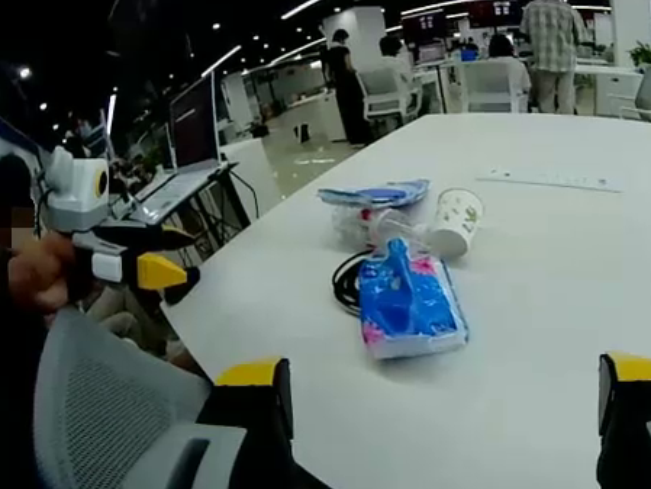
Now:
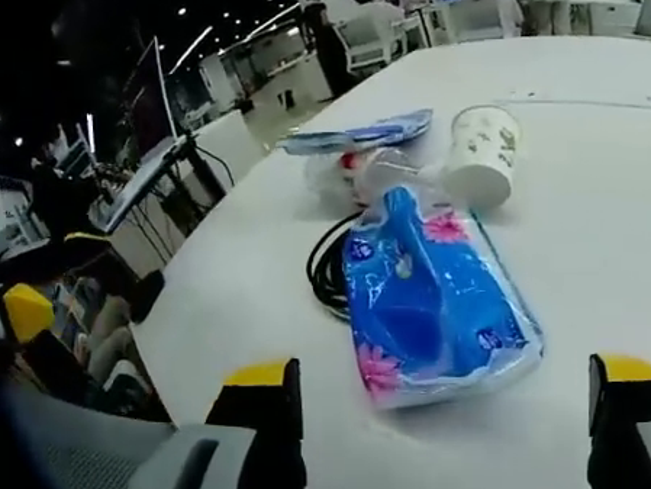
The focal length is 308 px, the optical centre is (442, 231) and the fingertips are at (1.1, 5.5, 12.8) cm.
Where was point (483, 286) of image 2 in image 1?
[438, 300]
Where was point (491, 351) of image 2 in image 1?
[436, 333]
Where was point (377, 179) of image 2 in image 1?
[384, 230]
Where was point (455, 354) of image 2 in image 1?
[417, 331]
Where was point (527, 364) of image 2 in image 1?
[455, 343]
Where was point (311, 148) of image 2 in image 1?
[340, 202]
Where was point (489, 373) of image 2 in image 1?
[433, 343]
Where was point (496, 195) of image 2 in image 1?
[458, 250]
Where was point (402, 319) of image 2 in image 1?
[390, 311]
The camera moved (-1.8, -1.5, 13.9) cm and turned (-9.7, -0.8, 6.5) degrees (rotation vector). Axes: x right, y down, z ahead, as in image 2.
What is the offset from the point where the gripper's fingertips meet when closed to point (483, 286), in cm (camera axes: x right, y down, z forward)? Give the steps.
Same point in image 1: (438, 300)
Lens distortion: small
Without the rotation = (438, 300) rotated by (9.7, 0.8, -6.5) degrees = (447, 247)
Parallax in y = 247 - 286 = -39 px
Pixels from centre = 247 - 231 = 16 px
Depth = (focal length × move down - pixels from centre × move ahead) / parallax = (308 × (-1.5) - 16 × 13.9) / (-39) = (-462 - 222.4) / (-39) = -684.4 / (-39) = 17.5 cm
Right of the camera = (x - centre x) × depth / focal length = (483 - 442) × 17.5 / 308 = 2.3 cm
Down from the camera = (y - centre y) × depth / focal length = (286 - 231) × 17.5 / 308 = 3.1 cm
Offset = (right, down, depth) - fingertips = (2.3, 3.1, 17.5) - (1.1, 5.5, 12.8) = (1.2, -2.4, 4.7) cm
Between the fingers? no
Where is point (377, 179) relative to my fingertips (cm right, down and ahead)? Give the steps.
Same point in image 1: (384, 230)
Lens distortion: small
Without the rotation = (384, 230) rotated by (9.7, 0.8, -6.5) degrees = (385, 184)
Parallax in x = 385 - 377 = 8 px, too small to triangulate
Estimated depth ≈ 27.3 cm
Right of the camera ≈ -5.9 cm
Down from the camera ≈ -4.8 cm
Offset = (right, down, depth) - fingertips = (-5.9, -4.8, 27.3) - (1.1, 5.5, 12.8) = (-7.0, -10.3, 14.5) cm
Between the fingers? no
